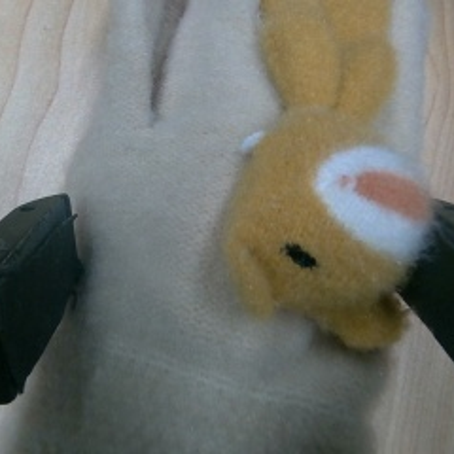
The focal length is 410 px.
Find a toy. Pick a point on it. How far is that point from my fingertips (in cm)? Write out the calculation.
Where the fingertips would meet: at (242, 234), depth ≈ 11.2 cm
Toy: at (330, 212), depth ≈ 6.7 cm
Forward = object depth − fingertip depth = 6.7 − 11.2 = -4.5 cm
Right of the fingertips ≈ 1.0 cm
Down from the fingertips ≈ -0.4 cm
Total distance = √(forward² + right² + down²) = √((-4.5)² + 1.0² + (-0.4)²) = 4.6 cm
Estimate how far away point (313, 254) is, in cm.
6.8
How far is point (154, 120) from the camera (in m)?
0.085
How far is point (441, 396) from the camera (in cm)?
11.4
